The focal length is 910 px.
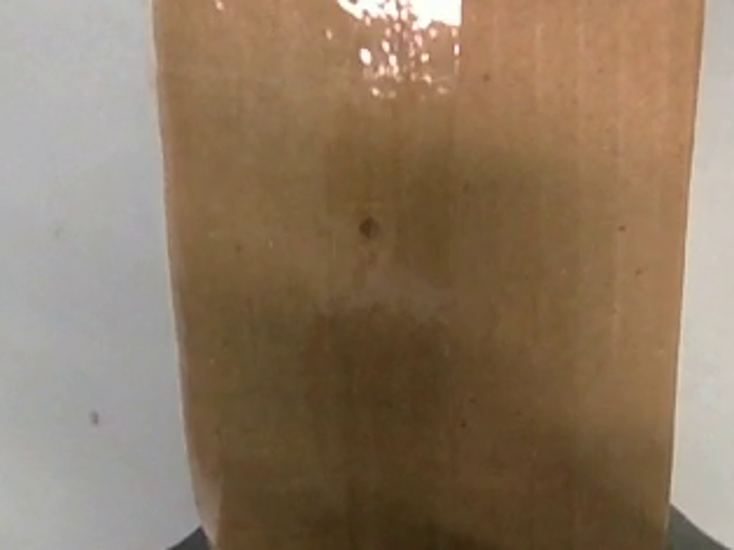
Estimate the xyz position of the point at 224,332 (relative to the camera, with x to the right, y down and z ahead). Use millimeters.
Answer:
(-14, 6, 95)

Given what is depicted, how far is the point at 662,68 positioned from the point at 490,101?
0.017 metres

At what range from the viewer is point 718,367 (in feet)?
0.562

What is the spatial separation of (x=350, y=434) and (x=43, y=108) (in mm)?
152

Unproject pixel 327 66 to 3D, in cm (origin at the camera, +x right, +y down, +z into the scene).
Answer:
(-0.4, -2.0, 8.9)

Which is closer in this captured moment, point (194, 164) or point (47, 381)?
point (194, 164)

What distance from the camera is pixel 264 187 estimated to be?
0.302 feet

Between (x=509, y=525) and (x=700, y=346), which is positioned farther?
(x=700, y=346)

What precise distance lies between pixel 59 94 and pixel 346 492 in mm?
151

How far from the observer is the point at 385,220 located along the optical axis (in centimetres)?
9.0

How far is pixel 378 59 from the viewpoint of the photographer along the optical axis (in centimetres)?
8.9

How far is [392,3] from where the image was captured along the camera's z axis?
0.288ft

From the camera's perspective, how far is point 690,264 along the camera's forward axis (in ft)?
0.562

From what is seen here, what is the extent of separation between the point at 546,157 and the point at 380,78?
1.7 cm

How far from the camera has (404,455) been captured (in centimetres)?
9.3

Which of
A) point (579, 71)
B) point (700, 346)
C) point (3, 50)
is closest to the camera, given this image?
point (579, 71)

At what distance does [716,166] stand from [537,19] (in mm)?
95

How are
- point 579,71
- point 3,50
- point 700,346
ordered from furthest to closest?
point 3,50 > point 700,346 > point 579,71

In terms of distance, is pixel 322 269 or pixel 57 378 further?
pixel 57 378

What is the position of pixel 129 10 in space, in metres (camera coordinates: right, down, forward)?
(-0.050, -0.056, 0.206)

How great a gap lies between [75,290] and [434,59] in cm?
15.3

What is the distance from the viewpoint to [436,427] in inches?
3.63

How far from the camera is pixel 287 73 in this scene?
0.090 m
